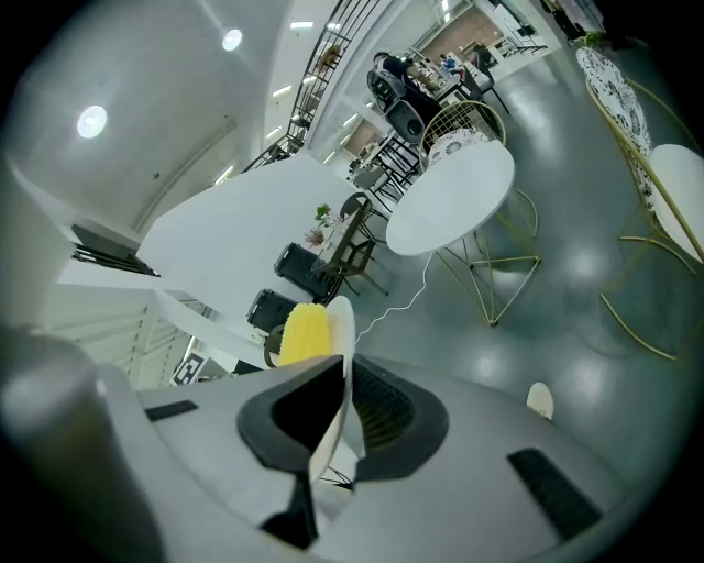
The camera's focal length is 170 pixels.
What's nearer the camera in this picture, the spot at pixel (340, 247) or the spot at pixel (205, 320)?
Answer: The spot at pixel (340, 247)
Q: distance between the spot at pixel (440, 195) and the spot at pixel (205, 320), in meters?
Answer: 2.86 m
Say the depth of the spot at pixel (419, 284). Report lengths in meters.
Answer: 1.29 m
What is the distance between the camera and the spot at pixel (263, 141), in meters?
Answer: 4.61 m
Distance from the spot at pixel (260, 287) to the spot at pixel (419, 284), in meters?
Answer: 2.59 m
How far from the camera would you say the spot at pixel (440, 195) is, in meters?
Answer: 0.49 m
